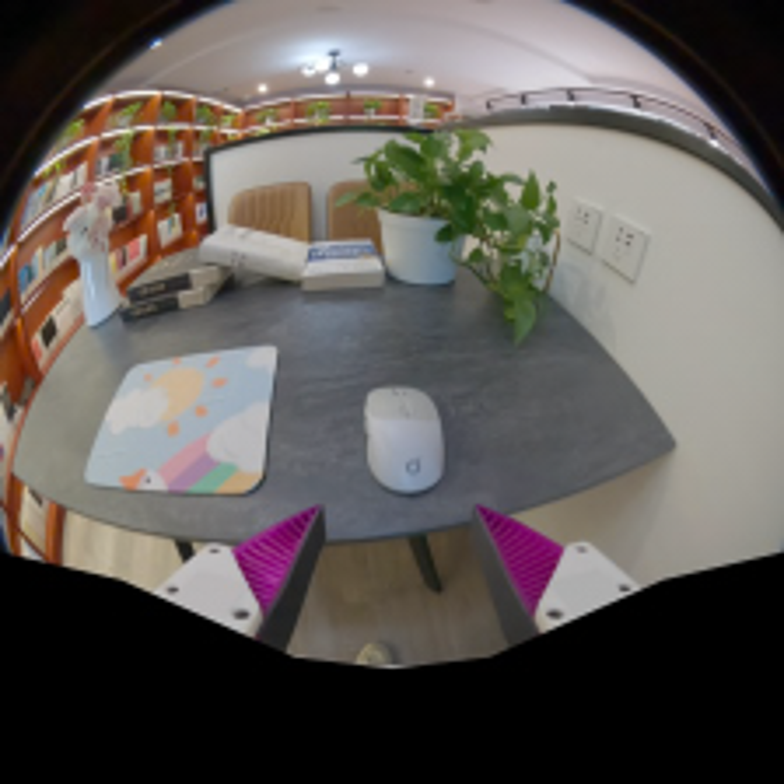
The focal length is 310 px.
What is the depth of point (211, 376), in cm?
32.3
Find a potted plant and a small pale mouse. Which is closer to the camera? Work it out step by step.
Potted plant: at (432, 194), depth ≈ 37.3 cm
Small pale mouse: at (404, 432), depth ≈ 23.4 cm
Depths: 23.4 < 37.3
Closer to the camera: small pale mouse
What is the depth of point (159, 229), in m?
1.744
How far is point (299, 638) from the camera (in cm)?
64.4
